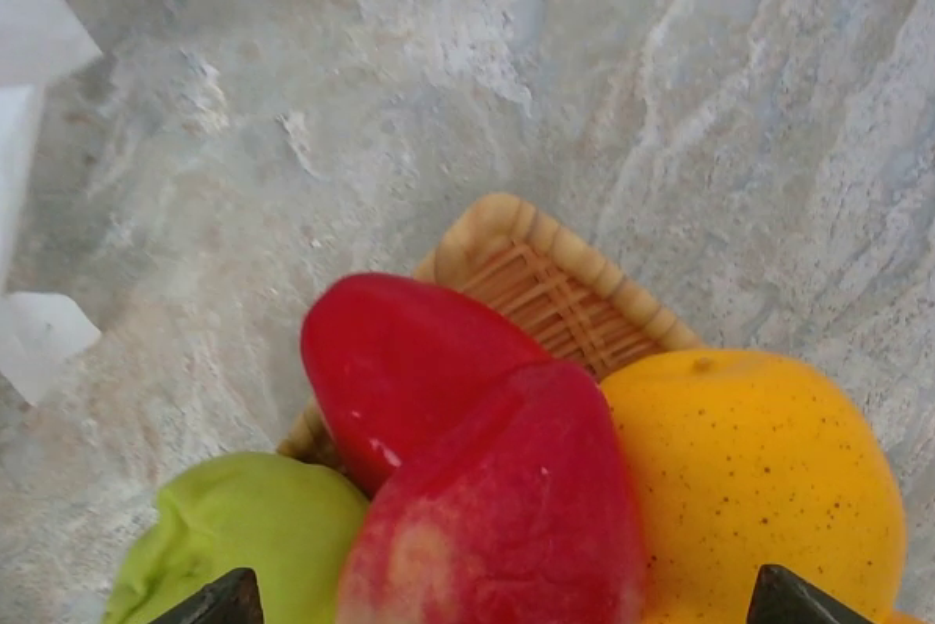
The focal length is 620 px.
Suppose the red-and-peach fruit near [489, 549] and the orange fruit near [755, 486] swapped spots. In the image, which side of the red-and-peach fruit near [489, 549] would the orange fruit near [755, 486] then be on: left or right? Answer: Left
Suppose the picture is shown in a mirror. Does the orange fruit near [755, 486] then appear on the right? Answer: No
